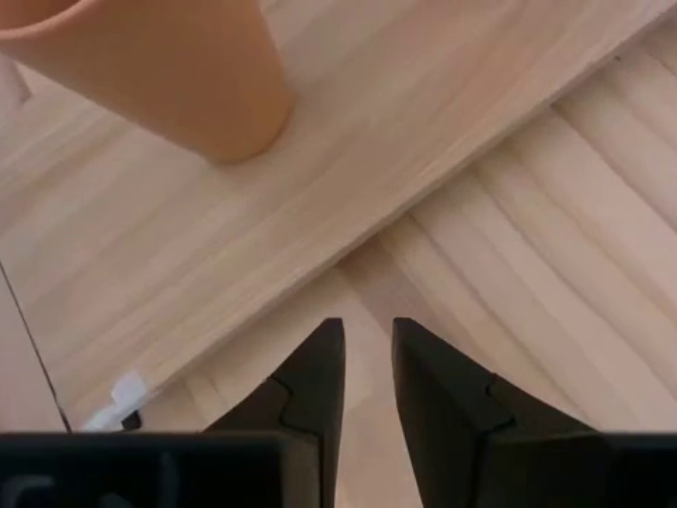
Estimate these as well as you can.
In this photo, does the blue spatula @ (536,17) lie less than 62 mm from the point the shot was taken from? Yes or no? I can't see the blue spatula here.
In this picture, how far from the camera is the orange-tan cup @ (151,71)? Relative to the camera, the orange-tan cup @ (151,71) sits at a depth of 140 mm.
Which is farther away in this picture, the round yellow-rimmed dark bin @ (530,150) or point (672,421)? This image doesn't seem to have a round yellow-rimmed dark bin in it.
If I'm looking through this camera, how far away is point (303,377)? From where the picture was taken, point (303,377) is about 74 mm away.
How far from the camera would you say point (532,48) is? Relative to the camera, point (532,48) sits at a depth of 214 mm.
